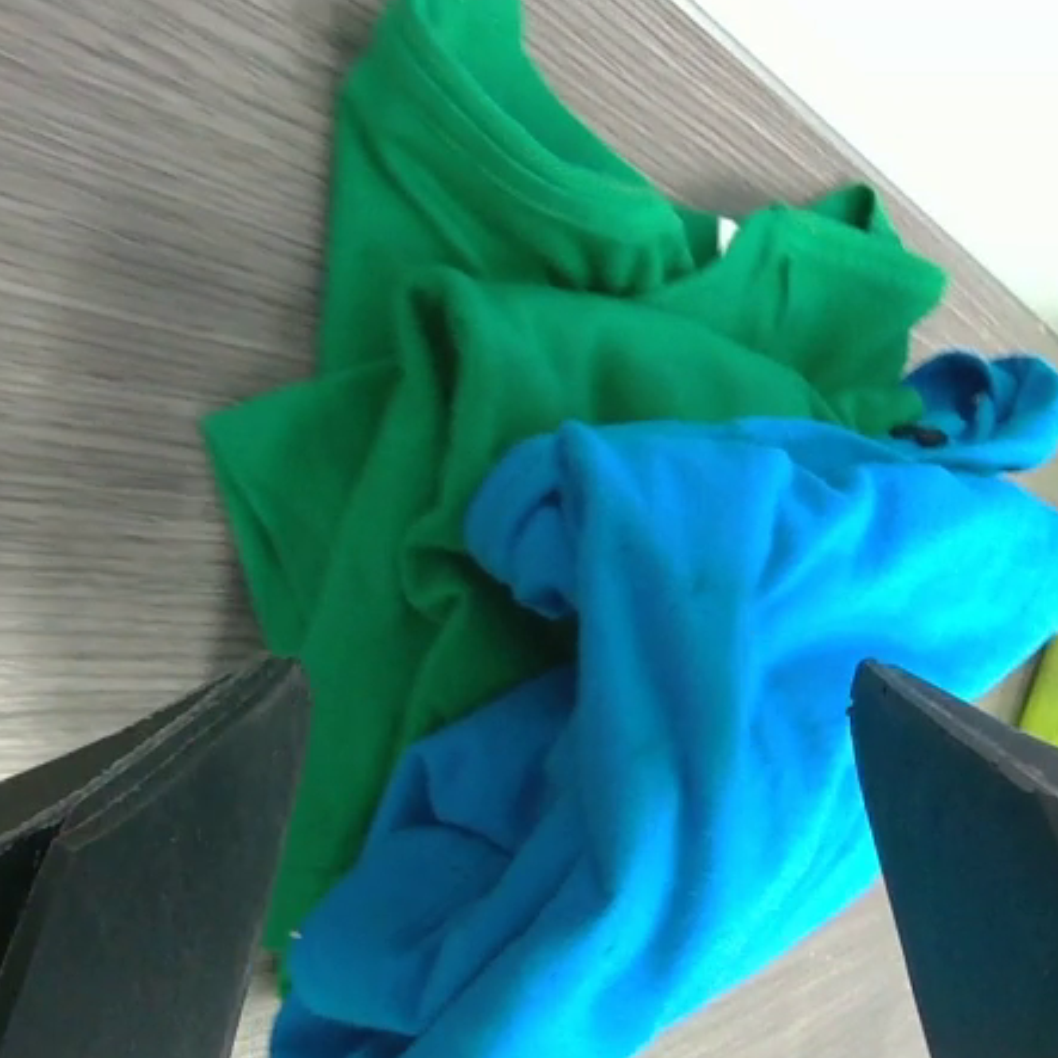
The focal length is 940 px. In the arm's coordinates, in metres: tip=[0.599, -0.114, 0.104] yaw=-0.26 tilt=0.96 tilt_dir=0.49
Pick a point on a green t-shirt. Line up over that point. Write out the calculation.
Green t-shirt: pixel (519, 290)
Going straight down, the gripper lands at: (400, 606)
Offset right in the image ≈ 0.035 m
Offset up in the image ≈ 0.059 m
Image right, in the arm's axes = (cos(yaw), sin(yaw)) = (cos(-0.26), sin(-0.26)) = (0.966, -0.257)
Image up, in the arm's axes = (-sin(yaw), cos(yaw)) = (0.257, 0.966)
Move = offset right · image right + offset up · image up = 0.035 · (0.966, -0.257) + 0.059 · (0.257, 0.966) = (0.049, 0.048) m
Goal = tip + move = (0.599, -0.114) + (0.049, 0.048) = (0.648, -0.066) m
Length of the move = √(0.049² + 0.048²) = 0.069 m
Lined up before the move (within 0.02 m)? 0.069 ≥ 0.02, so no
